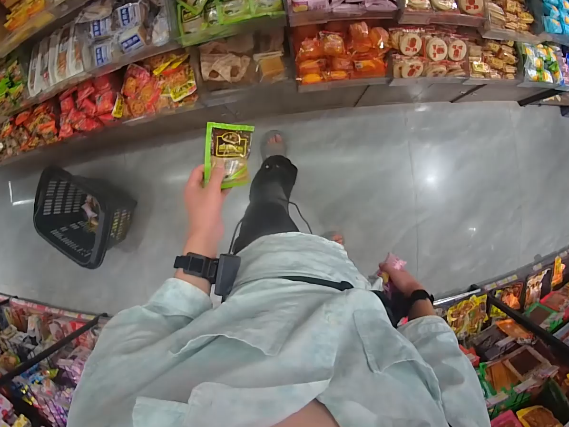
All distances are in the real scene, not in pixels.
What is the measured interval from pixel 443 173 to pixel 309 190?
723 mm

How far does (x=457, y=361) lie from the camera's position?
1.098 feet

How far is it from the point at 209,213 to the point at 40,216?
1.35 m

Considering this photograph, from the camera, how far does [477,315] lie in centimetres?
121.9

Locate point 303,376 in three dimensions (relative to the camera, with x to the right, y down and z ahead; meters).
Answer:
(0.021, 0.153, 0.244)

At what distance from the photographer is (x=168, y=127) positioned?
4.020 ft

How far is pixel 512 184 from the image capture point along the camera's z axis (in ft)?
4.24

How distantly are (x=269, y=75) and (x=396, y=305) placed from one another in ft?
2.48

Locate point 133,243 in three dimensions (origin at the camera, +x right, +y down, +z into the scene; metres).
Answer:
(-0.834, 0.180, 1.469)

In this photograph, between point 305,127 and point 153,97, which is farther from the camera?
point 305,127

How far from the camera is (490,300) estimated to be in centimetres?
121.2

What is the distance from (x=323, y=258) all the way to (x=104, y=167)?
1432mm

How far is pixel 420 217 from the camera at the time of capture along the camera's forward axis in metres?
1.39

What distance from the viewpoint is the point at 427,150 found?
1.36 m

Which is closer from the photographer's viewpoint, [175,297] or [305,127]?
[175,297]

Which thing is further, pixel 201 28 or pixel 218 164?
pixel 201 28

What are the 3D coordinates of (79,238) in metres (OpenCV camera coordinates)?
(-1.105, 0.163, 1.300)

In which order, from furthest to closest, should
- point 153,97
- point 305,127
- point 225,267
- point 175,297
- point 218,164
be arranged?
1. point 305,127
2. point 153,97
3. point 218,164
4. point 225,267
5. point 175,297

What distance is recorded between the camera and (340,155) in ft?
4.62

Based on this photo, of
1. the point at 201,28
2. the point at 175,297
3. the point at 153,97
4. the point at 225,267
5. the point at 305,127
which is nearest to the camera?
the point at 175,297

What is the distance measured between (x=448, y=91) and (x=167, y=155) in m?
1.46

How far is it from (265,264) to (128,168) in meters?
1.26

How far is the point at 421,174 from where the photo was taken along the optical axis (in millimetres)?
1379
